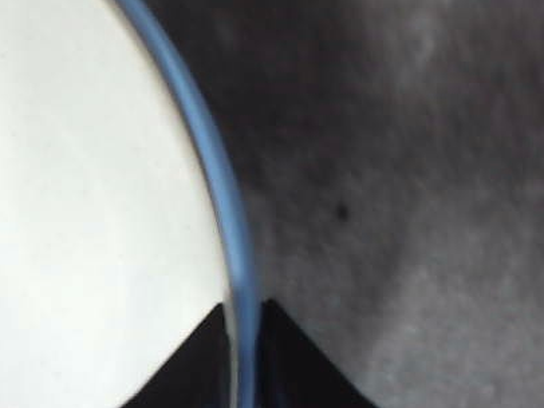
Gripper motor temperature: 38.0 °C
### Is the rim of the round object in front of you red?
No, its rim is blue.

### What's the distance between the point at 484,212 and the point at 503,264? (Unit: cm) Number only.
1.3

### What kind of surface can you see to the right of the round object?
A mottled dark grey surface

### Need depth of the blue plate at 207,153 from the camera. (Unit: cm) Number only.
11.6

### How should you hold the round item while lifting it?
Grip its edge firmly and keep it level

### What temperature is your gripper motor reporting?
38.0 °C

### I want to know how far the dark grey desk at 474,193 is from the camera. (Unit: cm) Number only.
14.2

